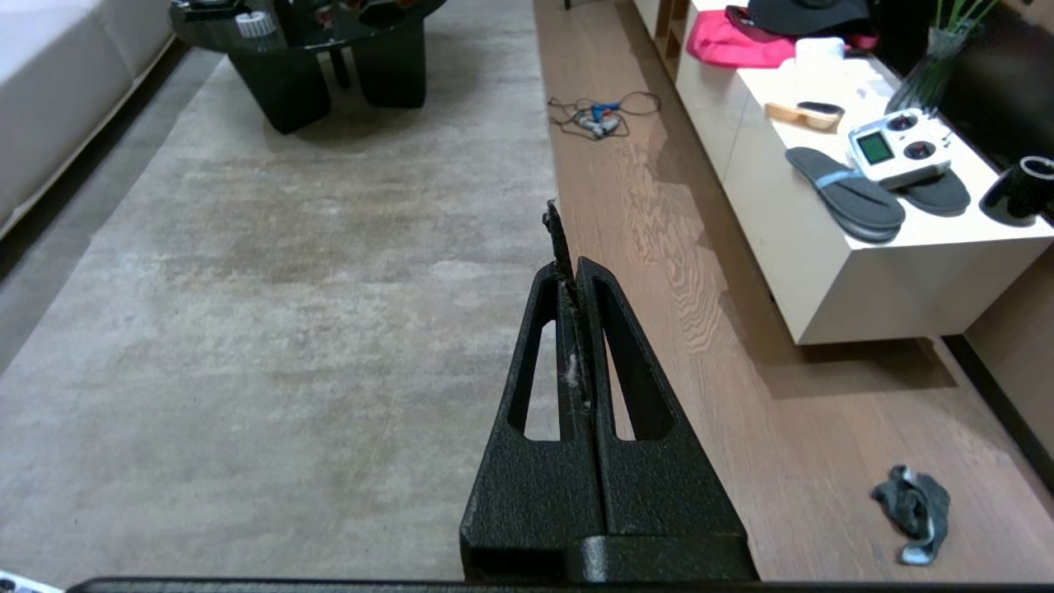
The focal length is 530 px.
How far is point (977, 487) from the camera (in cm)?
103.9
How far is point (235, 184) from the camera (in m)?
1.737
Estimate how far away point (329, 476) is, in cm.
110.0
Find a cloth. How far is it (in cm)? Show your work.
Location: (912, 510)
Opposite edges: (893, 523), (949, 498)
Size in the image = √((949 − 893)² + (523 − 498)²) = 61 px
Actual size ≈ 10.6 cm
Distance = focal length × actual size ÷ size in the image = 530 × 10.6 ÷ 61 = 92.1 cm
